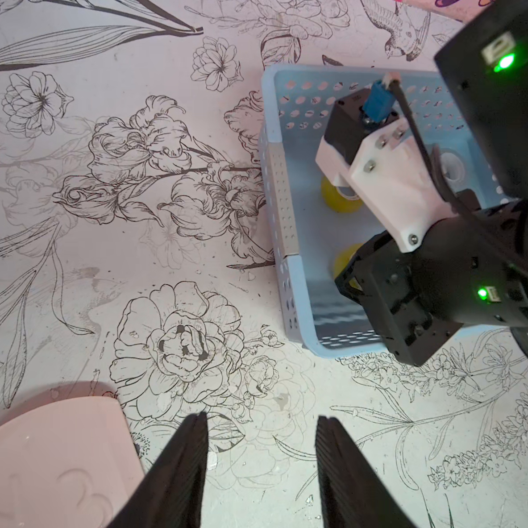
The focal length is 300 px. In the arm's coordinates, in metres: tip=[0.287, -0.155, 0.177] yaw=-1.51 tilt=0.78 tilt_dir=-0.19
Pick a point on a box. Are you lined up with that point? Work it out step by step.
Box: at (283, 200)
Going straight down, the gripper lands at: (217, 384)
Offset right in the picture ≈ 0.033 m
Offset up in the picture ≈ 0.120 m
Picture right, in the arm's axes = (cos(yaw), sin(yaw)) = (cos(-1.51), sin(-1.51)) = (0.061, -0.998)
Picture up, in the arm's axes = (-sin(yaw), cos(yaw)) = (0.998, 0.061)
Move = offset right * picture right + offset up * picture up = 0.033 * (0.061, -0.998) + 0.120 * (0.998, 0.061) = (0.122, -0.026) m
New position = tip + move = (0.287, -0.155) + (0.122, -0.026) = (0.409, -0.181) m
Length of the move = sqrt(0.122^2 + (-0.026)^2) = 0.125 m
Lined up (within 0.02 m)? 0.125 >= 0.02, so no
